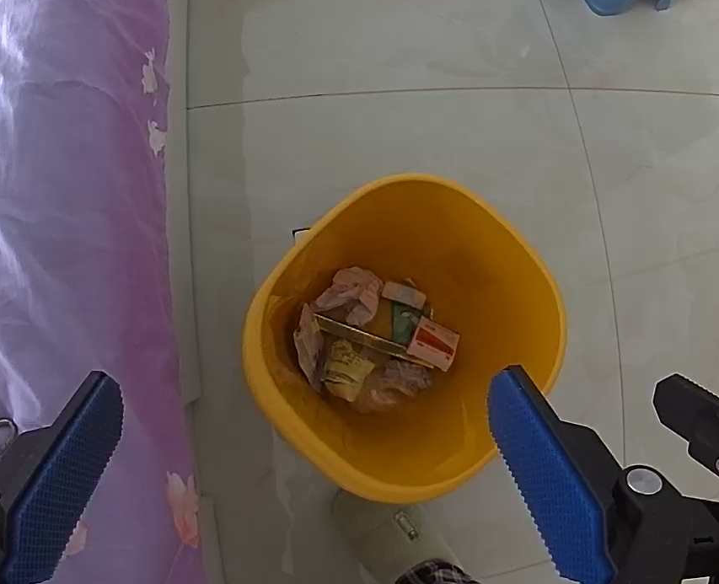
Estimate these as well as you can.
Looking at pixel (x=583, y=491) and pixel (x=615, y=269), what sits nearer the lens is pixel (x=583, y=491).
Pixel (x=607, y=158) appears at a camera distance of 31.4 in.
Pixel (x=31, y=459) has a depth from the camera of 3.1 in.
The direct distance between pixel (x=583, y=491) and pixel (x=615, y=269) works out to 31.5 in.
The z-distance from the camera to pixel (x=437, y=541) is 26.1 in.
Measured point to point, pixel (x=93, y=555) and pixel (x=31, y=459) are 8.8 in apart.
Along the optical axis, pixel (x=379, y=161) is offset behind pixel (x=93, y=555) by 20.3 in.
